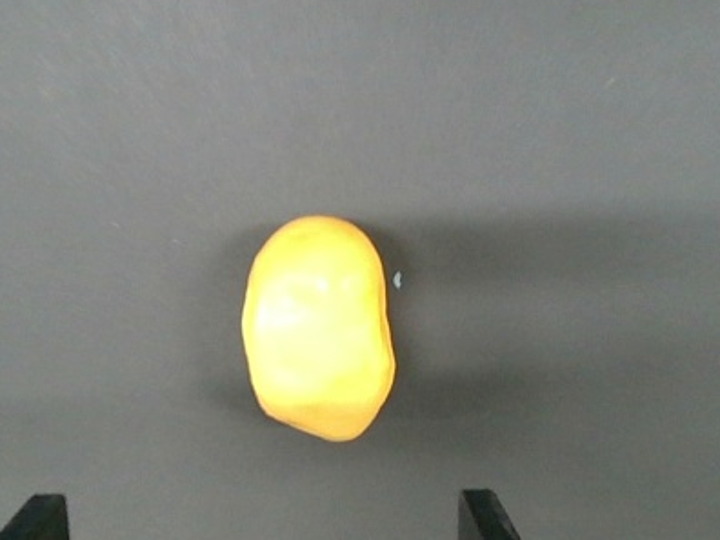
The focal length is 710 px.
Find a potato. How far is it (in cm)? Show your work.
Position in the image: (319, 328)
Opposite edges: (303, 217), (329, 441)
Apparent size = √((329 − 303)² + (441 − 217)²) = 226 px
Real size ≈ 9.0 cm
Distance from the camera = focal length × real size / apparent size = 710 × 9.0 / 226 = 28.3 cm
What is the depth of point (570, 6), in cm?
28.6
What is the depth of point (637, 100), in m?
0.294
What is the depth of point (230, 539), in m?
0.342
